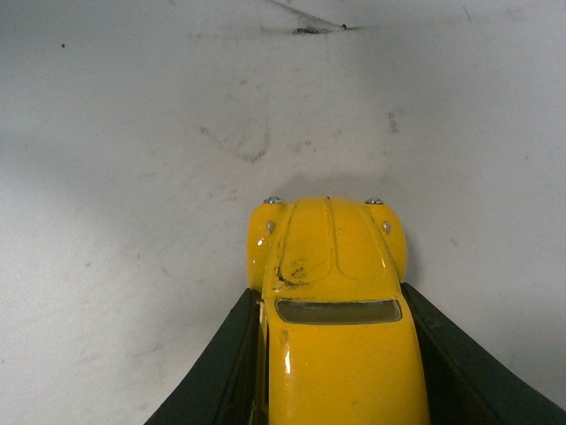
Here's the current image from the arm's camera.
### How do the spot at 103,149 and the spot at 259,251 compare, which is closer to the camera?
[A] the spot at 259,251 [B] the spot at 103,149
A

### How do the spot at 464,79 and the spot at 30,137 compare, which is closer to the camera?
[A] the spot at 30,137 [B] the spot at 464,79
A

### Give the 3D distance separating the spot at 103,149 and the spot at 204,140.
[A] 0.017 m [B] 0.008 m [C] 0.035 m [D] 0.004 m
C

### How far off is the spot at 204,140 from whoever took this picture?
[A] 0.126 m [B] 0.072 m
A

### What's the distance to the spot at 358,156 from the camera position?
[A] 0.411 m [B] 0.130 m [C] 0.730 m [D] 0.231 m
B

